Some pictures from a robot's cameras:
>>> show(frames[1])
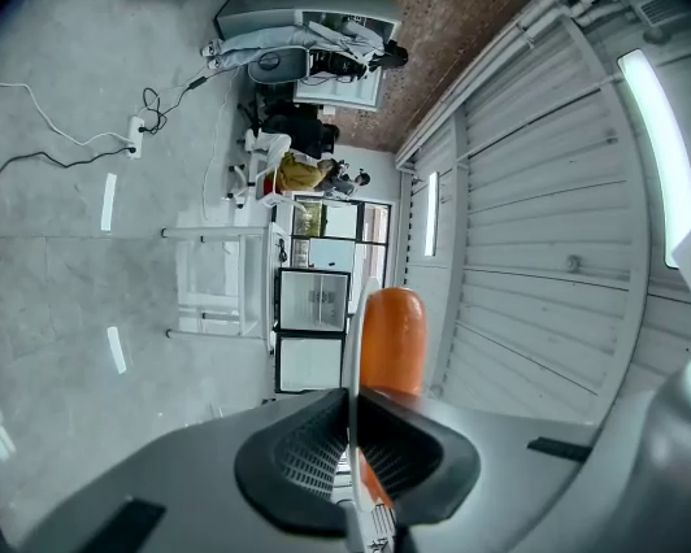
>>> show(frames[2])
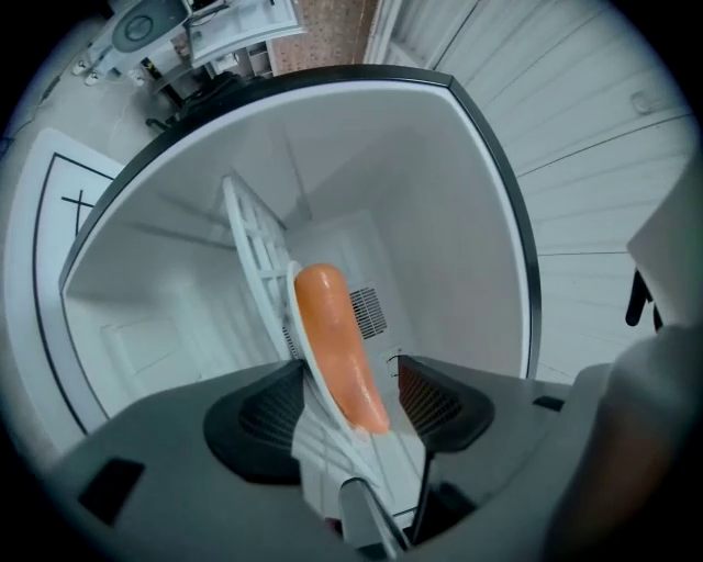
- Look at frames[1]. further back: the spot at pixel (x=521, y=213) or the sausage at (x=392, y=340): spot at pixel (x=521, y=213)
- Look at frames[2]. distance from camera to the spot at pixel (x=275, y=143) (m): 0.08
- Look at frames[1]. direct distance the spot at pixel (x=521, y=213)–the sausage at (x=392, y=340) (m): 2.30
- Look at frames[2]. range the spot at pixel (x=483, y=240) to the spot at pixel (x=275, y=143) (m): 0.15
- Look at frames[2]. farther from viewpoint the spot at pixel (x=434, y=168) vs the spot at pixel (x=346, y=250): spot at pixel (x=346, y=250)
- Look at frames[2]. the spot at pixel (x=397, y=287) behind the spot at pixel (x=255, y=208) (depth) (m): 0.14
